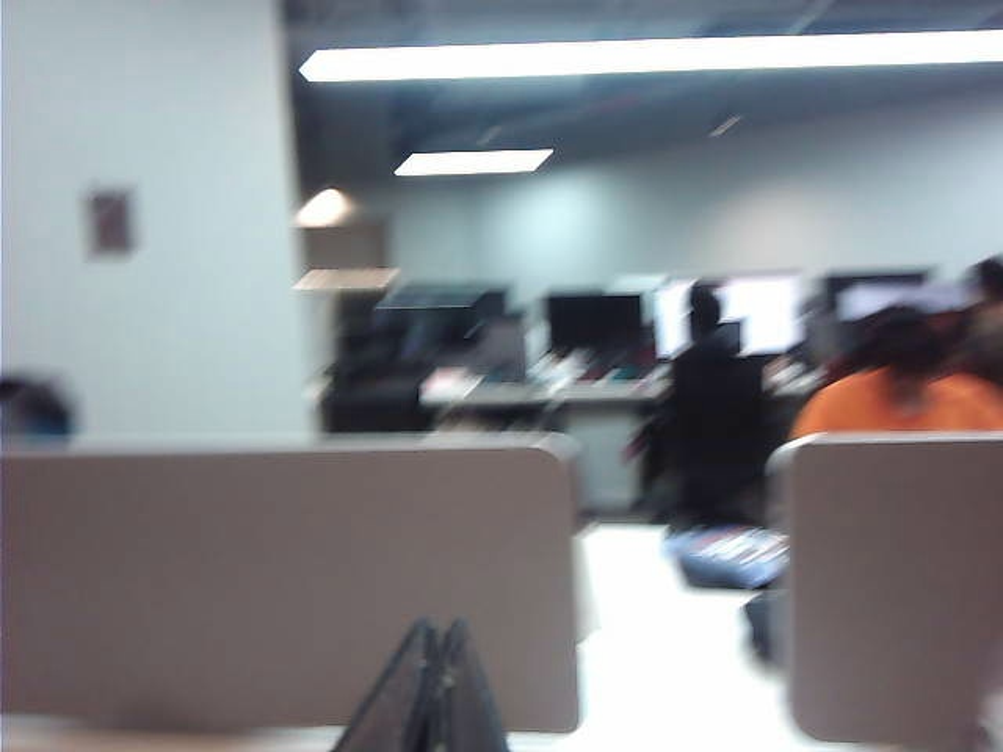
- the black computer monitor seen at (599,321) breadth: 310 millimeters
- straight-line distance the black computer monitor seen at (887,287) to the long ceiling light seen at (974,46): 1187 millimeters
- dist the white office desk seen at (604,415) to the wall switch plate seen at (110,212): 2630 millimeters
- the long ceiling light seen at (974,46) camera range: 3287 millimeters
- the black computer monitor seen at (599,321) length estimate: 521 millimeters
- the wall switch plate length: 196 millimeters
